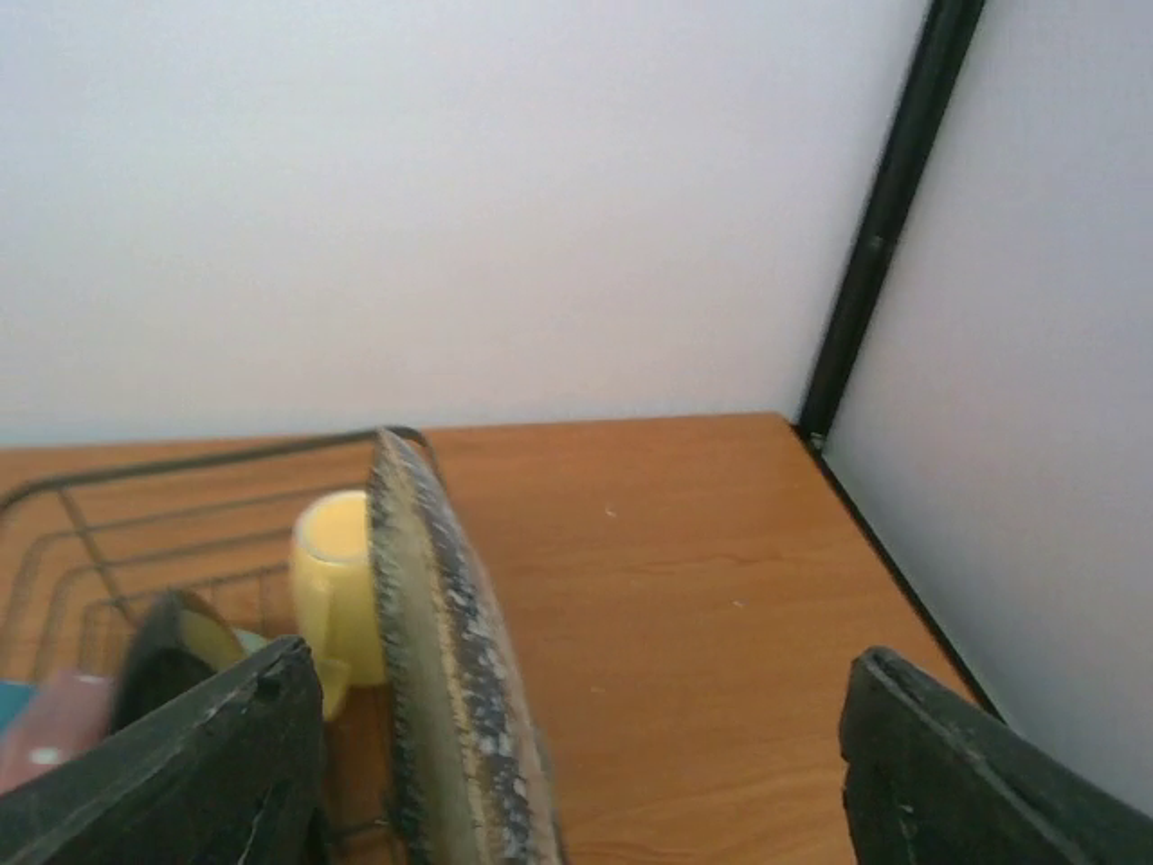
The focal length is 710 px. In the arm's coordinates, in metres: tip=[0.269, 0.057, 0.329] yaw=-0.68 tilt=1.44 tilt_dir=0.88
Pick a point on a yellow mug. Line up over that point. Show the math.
Yellow mug: at (334, 602)
Going straight down, the gripper lands: below the picture
Gap right in the picture: about -0.120 m
Gap up in the picture: about 0.198 m
Picture right, in the arm's axes = (cos(yaw), sin(yaw)) = (cos(-0.68), sin(-0.68)) = (0.778, -0.629)
Picture up, in the arm's axes = (-sin(yaw), cos(yaw)) = (0.629, 0.778)
Move = gap right * picture right + gap up * picture up = -0.120 * (0.778, -0.629) + 0.198 * (0.629, 0.778) = (0.031, 0.230) m
Goal = tip + move = (0.269, 0.057) + (0.031, 0.230) = (0.300, 0.287) m
Length of the move = sqrt(0.031^2 + 0.230^2) = 0.232 m
Lined up before the move (within 0.02 m)? 0.232 >= 0.02, so no
